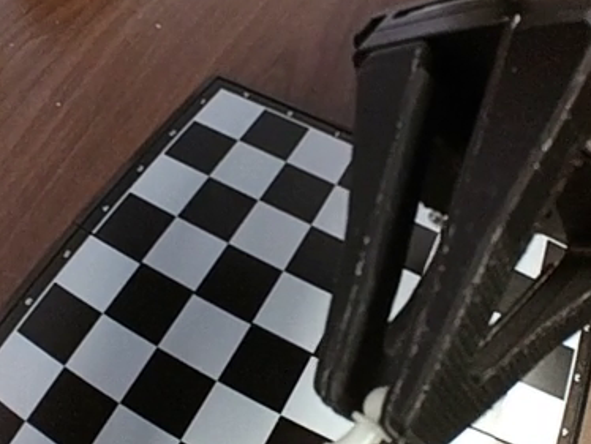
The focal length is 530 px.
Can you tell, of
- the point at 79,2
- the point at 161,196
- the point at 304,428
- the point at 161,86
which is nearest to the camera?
the point at 304,428

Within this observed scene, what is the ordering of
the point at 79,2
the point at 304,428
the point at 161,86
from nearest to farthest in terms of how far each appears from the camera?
the point at 304,428 < the point at 161,86 < the point at 79,2

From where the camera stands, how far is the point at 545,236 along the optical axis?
29.1 centimetres

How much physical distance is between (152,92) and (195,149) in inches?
3.00

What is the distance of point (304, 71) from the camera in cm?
37.3

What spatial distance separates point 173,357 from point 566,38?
0.670 feet

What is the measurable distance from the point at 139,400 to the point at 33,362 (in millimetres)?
54

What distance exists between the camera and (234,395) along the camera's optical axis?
224 mm

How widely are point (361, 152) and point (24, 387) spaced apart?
192 millimetres

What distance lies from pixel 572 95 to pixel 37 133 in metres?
0.323

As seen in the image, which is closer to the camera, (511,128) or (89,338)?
(511,128)

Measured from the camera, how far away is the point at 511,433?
0.734 ft

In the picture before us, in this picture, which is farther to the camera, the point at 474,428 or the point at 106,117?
the point at 106,117

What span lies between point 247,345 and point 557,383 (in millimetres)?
156

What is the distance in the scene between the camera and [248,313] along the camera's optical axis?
0.247m

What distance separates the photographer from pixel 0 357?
21.9 centimetres

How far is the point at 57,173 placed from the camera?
0.300 m

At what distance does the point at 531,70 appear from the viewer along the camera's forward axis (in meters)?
0.084

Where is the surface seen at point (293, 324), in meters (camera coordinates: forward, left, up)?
(0.246, 0.001, -0.048)

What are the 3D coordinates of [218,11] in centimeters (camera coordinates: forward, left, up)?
(40.6, 6.4, 17.0)

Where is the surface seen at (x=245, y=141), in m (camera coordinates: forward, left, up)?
(0.307, 0.029, 0.047)

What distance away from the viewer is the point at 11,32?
0.372 metres

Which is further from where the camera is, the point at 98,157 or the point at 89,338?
the point at 98,157
